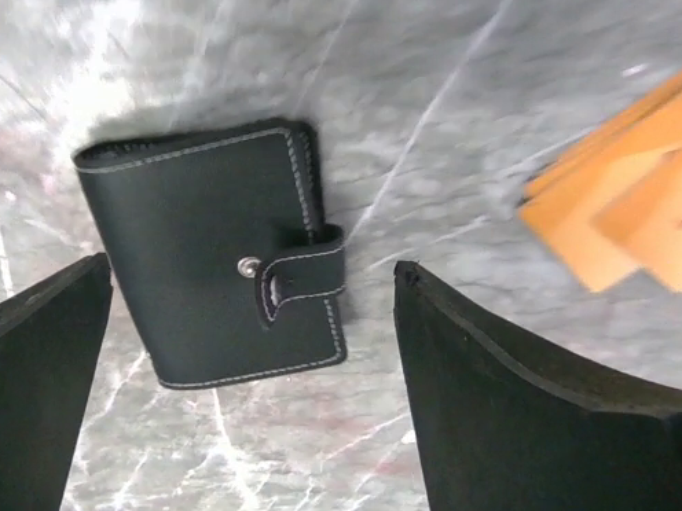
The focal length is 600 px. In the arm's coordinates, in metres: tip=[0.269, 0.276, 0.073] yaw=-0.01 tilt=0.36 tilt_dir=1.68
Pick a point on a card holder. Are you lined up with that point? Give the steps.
Card holder: pixel (224, 249)
Going straight down, the gripper lands at: (259, 185)
Offset right in the image ≈ -0.012 m
Offset up in the image ≈ -0.025 m
Image right, in the arm's axes = (cos(yaw), sin(yaw)) = (cos(-0.01), sin(-0.01)) = (1.000, -0.010)
Image up, in the arm's axes = (-sin(yaw), cos(yaw)) = (0.010, 1.000)
Move = offset right * image right + offset up * image up = -0.012 * (1.000, -0.010) + (-0.025) * (0.010, 1.000) = (-0.012, -0.025) m
Target = tip + move = (0.269, 0.276) + (-0.012, -0.025) = (0.257, 0.251) m
Distance to move = sqrt((-0.012)^2 + (-0.025)^2) = 0.028 m
Lined up (within 0.02 m)? 0.028 >= 0.02, so no
